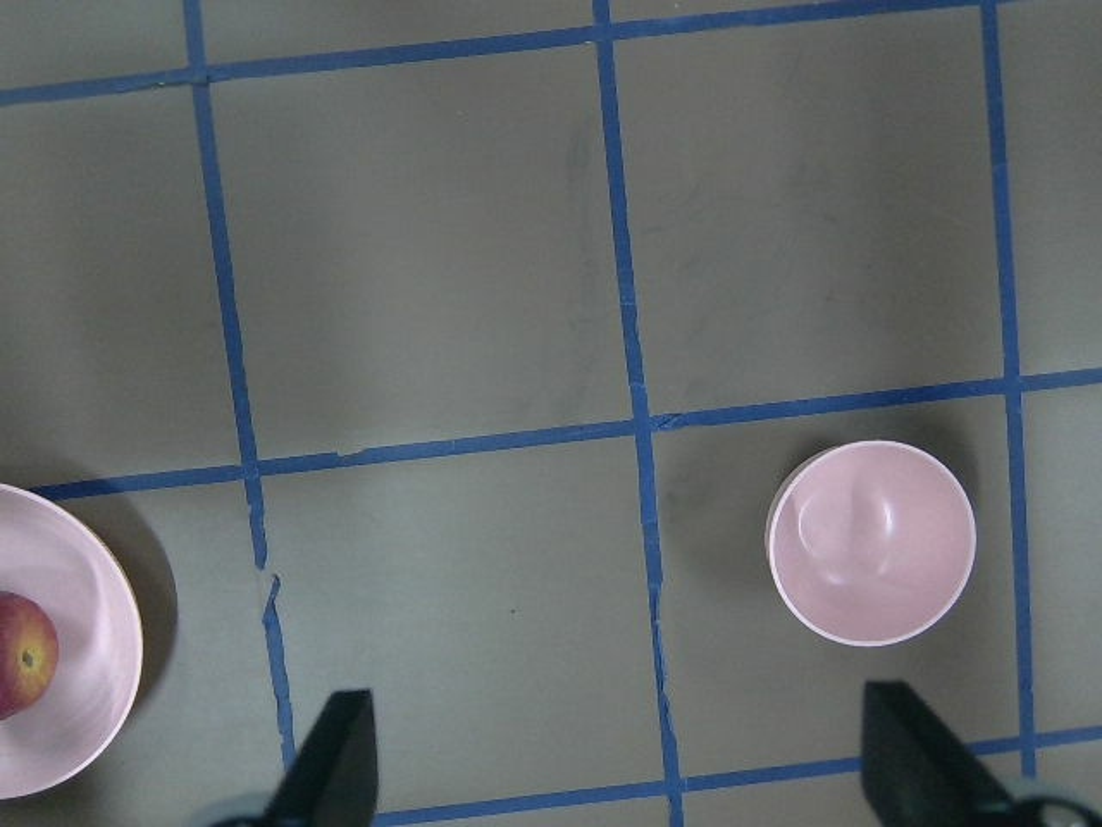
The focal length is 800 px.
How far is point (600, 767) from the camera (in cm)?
51.8
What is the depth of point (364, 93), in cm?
48.4
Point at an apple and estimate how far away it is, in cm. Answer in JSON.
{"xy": [28, 636], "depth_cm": 45.8}
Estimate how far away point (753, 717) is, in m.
0.519
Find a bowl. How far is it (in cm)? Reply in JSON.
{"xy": [870, 529], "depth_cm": 50.8}
